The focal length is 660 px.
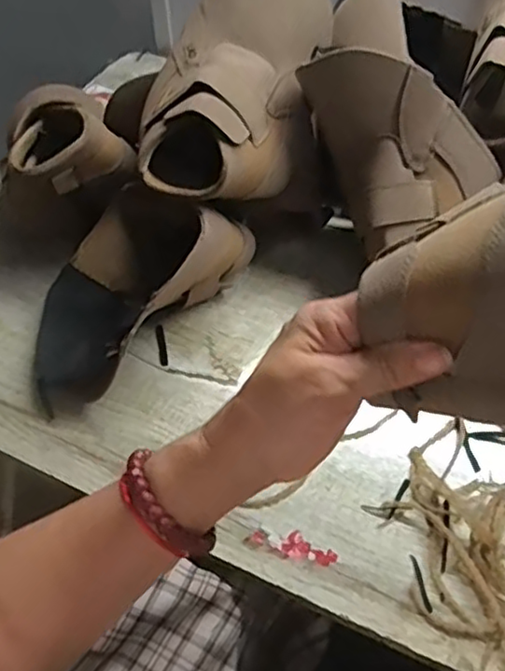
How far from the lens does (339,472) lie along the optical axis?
0.531 metres

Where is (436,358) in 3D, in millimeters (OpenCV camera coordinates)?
(80, 10, 283)

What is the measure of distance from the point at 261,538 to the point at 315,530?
0.135 feet

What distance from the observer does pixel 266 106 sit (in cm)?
58.5

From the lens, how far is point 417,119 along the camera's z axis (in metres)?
0.562

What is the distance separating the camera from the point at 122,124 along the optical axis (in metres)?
0.671

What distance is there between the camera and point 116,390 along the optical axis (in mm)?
580

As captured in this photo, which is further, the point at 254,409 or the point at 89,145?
the point at 89,145

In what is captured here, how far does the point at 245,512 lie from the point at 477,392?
258mm

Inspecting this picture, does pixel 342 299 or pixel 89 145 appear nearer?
pixel 342 299

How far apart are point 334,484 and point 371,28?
44.3 cm

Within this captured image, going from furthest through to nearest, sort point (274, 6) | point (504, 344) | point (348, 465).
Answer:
point (274, 6), point (348, 465), point (504, 344)

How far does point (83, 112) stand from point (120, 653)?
1.487ft

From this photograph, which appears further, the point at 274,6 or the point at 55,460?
the point at 274,6

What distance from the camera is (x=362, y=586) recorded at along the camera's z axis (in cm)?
47.5

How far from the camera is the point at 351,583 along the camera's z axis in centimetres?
47.6

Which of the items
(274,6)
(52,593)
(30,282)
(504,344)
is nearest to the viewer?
(504,344)

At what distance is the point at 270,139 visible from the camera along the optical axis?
58.4 cm

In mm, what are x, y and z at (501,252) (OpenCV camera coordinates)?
(100, -33, 261)

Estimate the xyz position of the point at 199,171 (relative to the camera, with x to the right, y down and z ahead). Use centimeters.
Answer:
(-4.5, -13.8, 55.2)

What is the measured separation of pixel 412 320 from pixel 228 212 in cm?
38.7

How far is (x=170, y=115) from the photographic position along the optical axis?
558mm

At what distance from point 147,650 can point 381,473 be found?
21.8 cm
